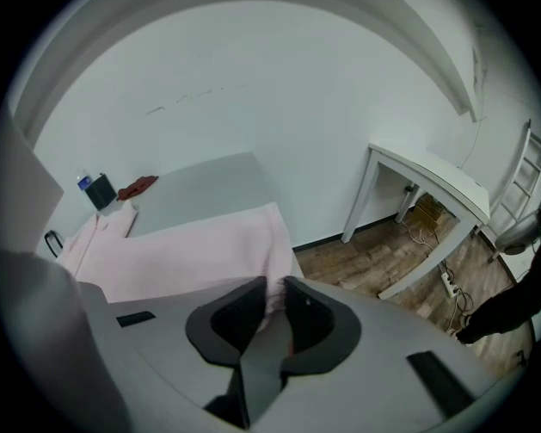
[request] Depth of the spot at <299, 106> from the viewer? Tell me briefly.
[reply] About 0.369 m from the camera.
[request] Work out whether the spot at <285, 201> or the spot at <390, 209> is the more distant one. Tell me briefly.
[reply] It would be the spot at <390, 209>.
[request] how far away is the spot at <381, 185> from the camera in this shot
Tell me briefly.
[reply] It's about 0.675 m away.
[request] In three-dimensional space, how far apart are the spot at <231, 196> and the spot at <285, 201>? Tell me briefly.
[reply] Approximately 0.428 m.
